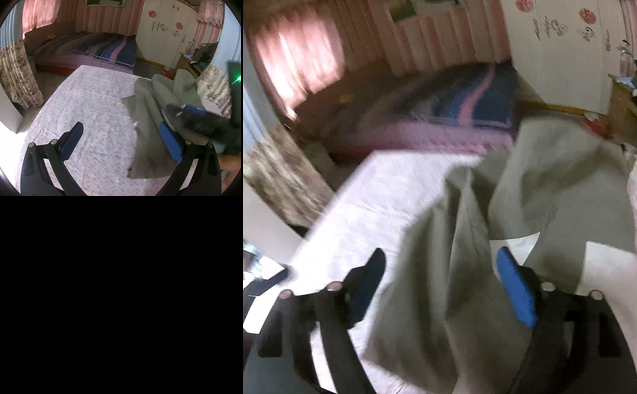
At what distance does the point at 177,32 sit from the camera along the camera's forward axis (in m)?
1.654

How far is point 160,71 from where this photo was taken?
224.5 cm

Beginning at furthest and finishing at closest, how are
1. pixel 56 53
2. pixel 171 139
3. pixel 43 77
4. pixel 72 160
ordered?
pixel 43 77 → pixel 56 53 → pixel 72 160 → pixel 171 139

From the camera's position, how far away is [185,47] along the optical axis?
1.850m

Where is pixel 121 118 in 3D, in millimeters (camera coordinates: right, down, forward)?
(2, 65, 271)

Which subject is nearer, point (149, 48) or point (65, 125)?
point (65, 125)

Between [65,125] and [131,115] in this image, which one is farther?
[131,115]

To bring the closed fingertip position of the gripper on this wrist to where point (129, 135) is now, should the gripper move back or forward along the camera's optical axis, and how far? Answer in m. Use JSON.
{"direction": "forward", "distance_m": 0.107}

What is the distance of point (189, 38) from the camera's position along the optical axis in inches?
64.77

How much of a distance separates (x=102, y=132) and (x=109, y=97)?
0.128m

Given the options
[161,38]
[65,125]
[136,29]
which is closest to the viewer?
[65,125]

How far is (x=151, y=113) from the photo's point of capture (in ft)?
0.805

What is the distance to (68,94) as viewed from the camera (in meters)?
0.298

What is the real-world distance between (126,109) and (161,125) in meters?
0.200

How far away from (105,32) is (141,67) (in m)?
1.770

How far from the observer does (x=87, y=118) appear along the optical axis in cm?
25.1

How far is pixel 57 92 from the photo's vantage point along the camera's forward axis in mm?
295

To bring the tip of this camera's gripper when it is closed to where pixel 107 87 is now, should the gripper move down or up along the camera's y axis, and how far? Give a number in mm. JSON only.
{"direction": "up", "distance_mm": 70}

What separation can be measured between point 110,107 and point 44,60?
1.793 meters

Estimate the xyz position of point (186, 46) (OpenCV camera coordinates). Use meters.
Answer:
(1.856, -1.395, 1.826)

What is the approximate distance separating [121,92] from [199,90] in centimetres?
59.1

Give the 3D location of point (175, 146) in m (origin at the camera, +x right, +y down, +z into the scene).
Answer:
(0.049, 0.045, 0.064)

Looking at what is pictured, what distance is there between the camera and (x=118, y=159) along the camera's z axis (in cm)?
18.5

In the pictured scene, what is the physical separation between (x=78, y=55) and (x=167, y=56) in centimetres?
225.0

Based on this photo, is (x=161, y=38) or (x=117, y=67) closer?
(x=117, y=67)

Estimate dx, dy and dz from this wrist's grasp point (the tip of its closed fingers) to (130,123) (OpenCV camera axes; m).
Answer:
(0.030, 0.045, 0.133)

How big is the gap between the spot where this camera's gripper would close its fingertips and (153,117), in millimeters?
138
